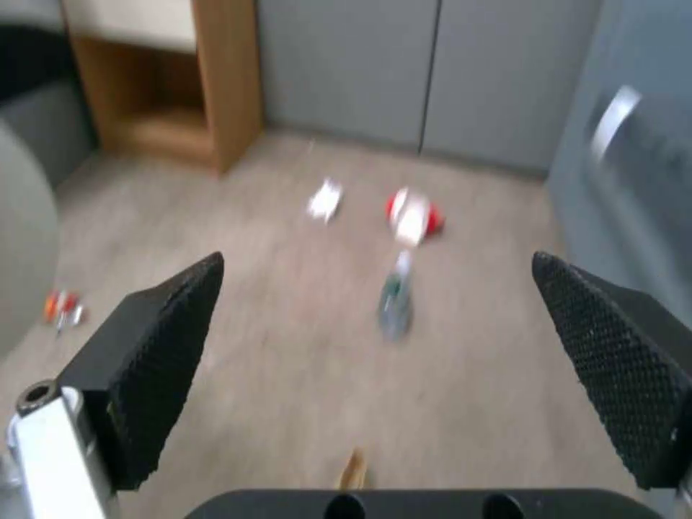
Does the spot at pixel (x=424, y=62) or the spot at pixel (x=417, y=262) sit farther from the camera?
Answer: The spot at pixel (x=424, y=62)
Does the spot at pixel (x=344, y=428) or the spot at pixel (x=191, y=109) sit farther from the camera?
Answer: The spot at pixel (x=191, y=109)
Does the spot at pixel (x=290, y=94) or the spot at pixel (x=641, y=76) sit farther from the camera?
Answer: The spot at pixel (x=290, y=94)
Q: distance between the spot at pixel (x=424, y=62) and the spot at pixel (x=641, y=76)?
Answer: 0.508 m
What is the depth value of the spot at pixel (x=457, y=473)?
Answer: 0.475 m
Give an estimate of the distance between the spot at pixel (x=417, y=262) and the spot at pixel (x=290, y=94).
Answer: 0.708 m
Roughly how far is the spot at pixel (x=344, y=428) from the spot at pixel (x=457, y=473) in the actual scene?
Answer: 0.161 m
